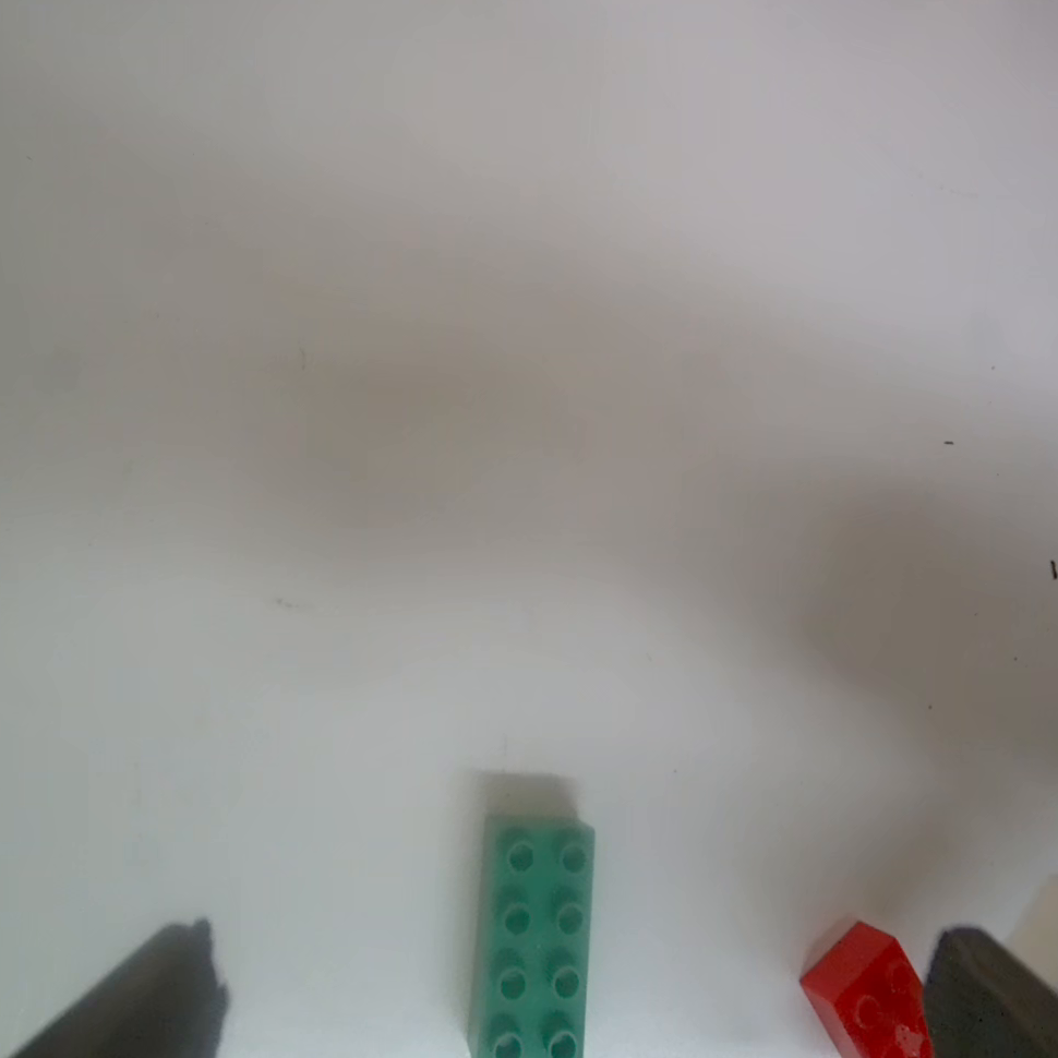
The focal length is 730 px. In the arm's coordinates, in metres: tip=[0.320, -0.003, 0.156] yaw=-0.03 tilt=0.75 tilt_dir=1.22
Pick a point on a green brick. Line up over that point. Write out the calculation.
Green brick: at (529, 947)
Going straight down, the gripper lands at: (442, 828)
Error right in the image ≈ 0.024 m
Error up in the image ≈ -0.030 m
Image right, in the arm's axes = (cos(yaw), sin(yaw)) = (cos(-0.03), sin(-0.03)) = (1.000, -0.030)
Image up, in the arm's axes = (-sin(yaw), cos(yaw)) = (0.030, 1.000)
Move = error right × image right + error up × image up = 0.024 × (1.000, -0.030) + (-0.030) × (0.030, 1.000) = (0.023, -0.031) m
Goal = tip + move = (0.320, -0.003) + (0.023, -0.031) = (0.343, -0.034) m
Distance to move = √(0.023² + (-0.031)²) = 0.039 m
Lined up already (within 0.02 m)? 0.039 ≥ 0.02, so no
